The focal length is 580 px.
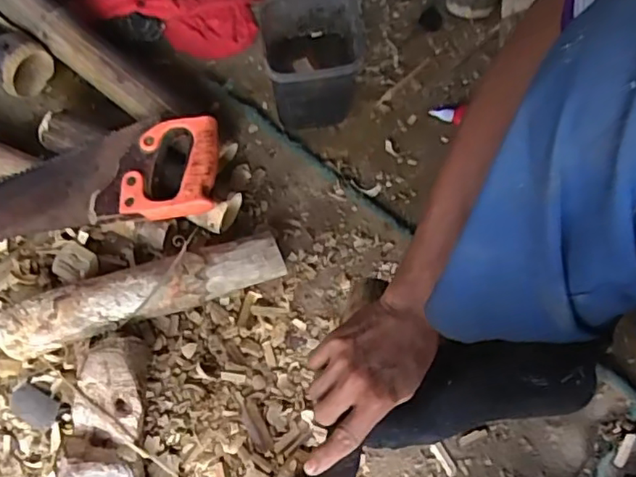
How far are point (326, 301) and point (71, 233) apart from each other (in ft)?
1.043

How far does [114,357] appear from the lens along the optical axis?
1.860 ft

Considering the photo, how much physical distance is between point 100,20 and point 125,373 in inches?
18.95

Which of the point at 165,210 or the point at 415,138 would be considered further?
the point at 415,138

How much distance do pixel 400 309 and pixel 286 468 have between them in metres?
0.217

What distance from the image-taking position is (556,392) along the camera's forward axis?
531 mm

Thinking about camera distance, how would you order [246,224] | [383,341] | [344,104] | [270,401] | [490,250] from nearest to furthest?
[490,250] → [383,341] → [270,401] → [246,224] → [344,104]

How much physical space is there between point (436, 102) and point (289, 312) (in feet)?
1.131

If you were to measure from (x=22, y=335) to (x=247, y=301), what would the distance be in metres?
0.243

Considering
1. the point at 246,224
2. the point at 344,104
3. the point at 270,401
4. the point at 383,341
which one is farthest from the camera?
the point at 344,104

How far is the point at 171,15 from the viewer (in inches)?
31.75

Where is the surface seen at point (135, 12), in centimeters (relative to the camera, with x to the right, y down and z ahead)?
(-24.9, -30.2, 80.0)

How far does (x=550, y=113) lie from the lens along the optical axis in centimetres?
26.4

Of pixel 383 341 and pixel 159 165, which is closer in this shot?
pixel 383 341

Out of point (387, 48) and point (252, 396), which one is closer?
point (252, 396)

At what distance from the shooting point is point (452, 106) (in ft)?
2.561

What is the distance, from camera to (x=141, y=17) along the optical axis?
802 mm

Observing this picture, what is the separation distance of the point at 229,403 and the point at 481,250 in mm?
352

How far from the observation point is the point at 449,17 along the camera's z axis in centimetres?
83.6

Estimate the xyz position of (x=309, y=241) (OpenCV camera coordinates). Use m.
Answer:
(-0.011, 0.005, 0.697)

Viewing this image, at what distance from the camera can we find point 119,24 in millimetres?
798

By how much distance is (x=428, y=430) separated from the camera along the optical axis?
0.558 meters

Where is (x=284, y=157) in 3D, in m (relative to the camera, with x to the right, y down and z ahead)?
(-0.044, -0.101, 0.749)
